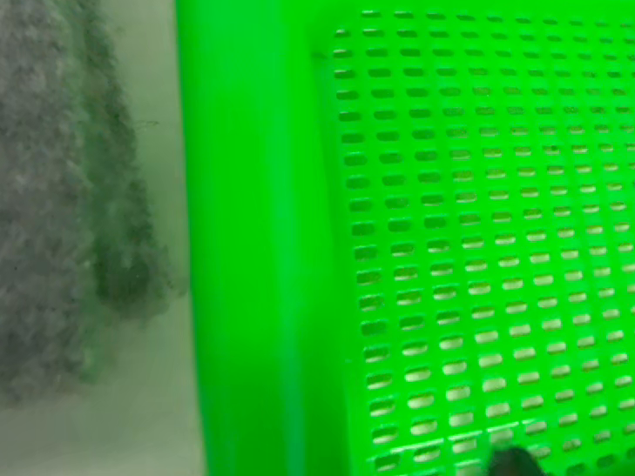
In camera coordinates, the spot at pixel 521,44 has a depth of 19.7 cm.
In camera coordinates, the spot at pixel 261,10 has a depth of 7.1 cm.
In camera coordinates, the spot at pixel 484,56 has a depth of 19.4 cm.
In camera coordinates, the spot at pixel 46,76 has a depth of 12.0 cm.
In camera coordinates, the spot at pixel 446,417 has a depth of 17.9 cm.
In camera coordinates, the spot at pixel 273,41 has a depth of 7.1 cm.
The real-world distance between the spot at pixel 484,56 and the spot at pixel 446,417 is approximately 11.2 cm.
